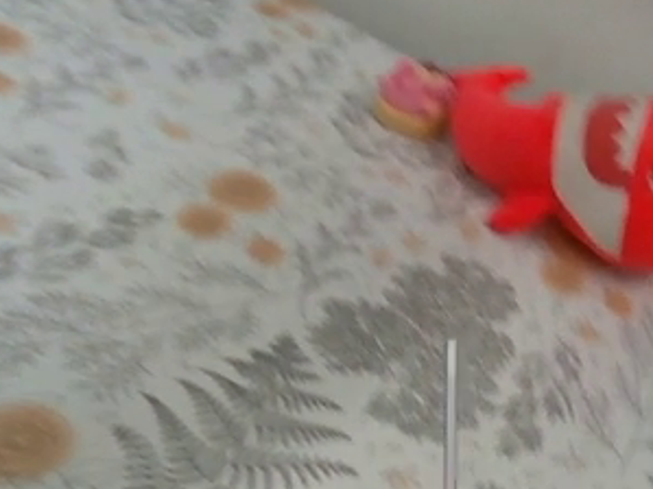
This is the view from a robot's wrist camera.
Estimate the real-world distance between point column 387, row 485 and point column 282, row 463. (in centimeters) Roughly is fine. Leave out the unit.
5
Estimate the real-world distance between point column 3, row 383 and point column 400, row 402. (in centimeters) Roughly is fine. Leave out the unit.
18
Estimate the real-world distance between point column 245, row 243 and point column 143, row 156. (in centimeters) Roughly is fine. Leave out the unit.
9
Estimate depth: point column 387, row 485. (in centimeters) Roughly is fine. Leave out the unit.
38
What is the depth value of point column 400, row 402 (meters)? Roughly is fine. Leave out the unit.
0.42
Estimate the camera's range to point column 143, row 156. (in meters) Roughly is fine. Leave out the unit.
0.53
